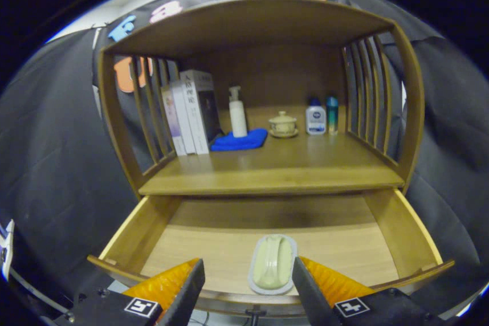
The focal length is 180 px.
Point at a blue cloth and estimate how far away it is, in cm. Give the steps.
Position in the image: (253, 141)
Endpoints: (212, 144), (265, 137)
Apparent size = √((265 − 212)² + (144 − 137)²) = 53 px
True size ≈ 15.2 cm
Distance from the camera = focal length × true size ÷ apparent size = 180 × 15.2 ÷ 53 = 51.6 cm
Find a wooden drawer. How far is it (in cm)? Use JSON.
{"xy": [357, 232], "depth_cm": 30.7}
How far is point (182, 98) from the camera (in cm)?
38.4
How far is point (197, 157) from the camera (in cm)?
46.4
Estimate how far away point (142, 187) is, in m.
0.341
